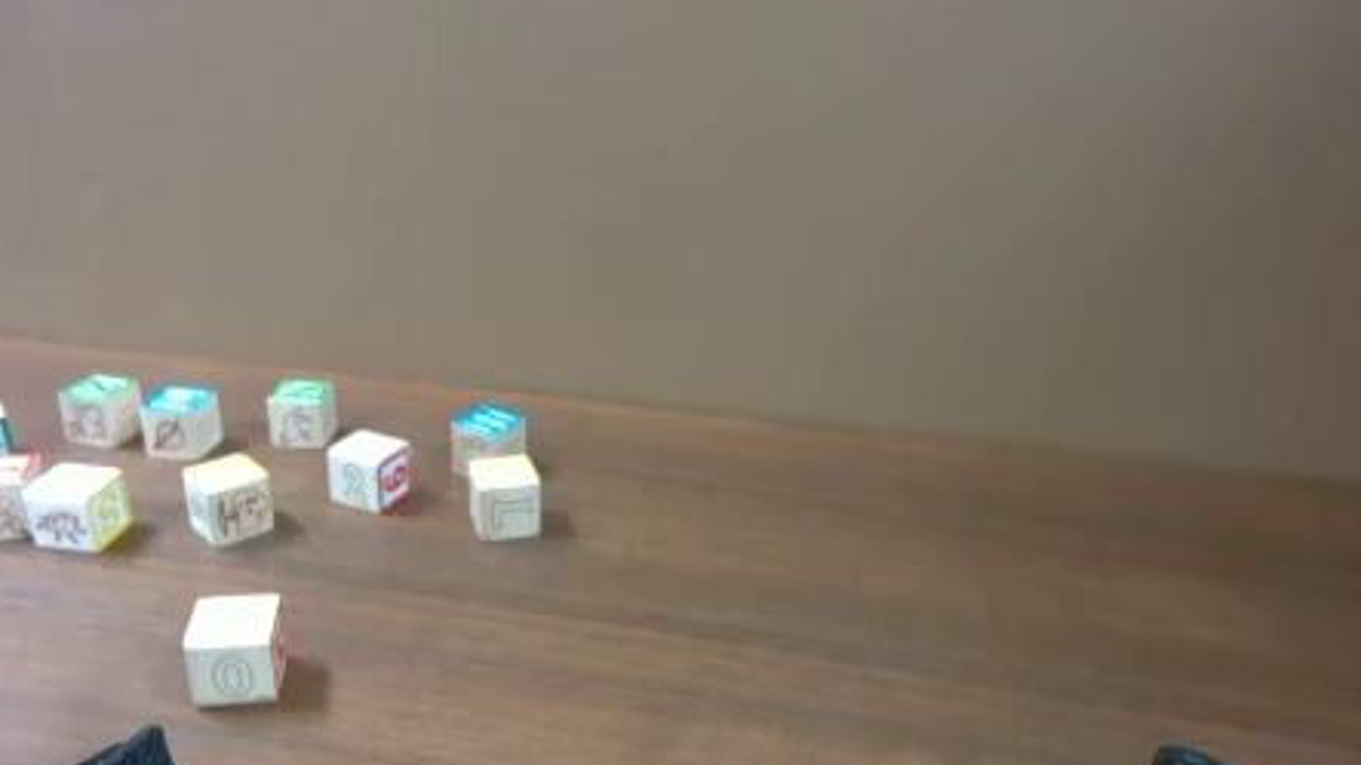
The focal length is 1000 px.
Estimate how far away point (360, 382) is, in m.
0.656
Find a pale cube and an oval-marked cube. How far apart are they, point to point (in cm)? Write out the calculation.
Pale cube: at (231, 640), depth ≈ 35.9 cm
Oval-marked cube: at (75, 508), depth ≈ 44.6 cm
Offset in the image plane ≈ 11.6 cm
Depth offset = 44.6 − 35.9 = 8.7 cm
Straight-line distance = √(offset in the image plane² + depth offset²) = √(11.6² + 8.7²) = 14.5 cm
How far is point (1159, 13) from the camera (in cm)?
51.4
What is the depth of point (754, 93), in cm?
56.0
